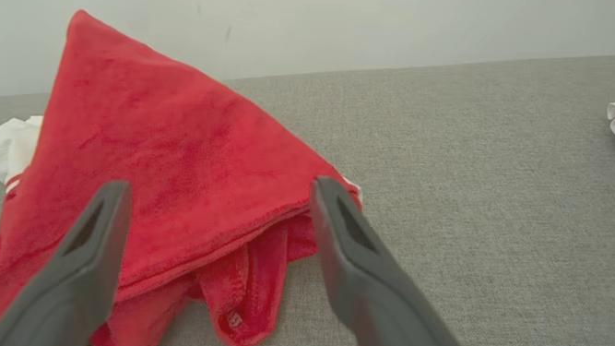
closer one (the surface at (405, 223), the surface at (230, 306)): the surface at (230, 306)
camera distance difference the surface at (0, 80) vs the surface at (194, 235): 0.452 metres
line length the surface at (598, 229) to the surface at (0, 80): 0.732 metres
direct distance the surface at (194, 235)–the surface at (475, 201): 0.176 metres
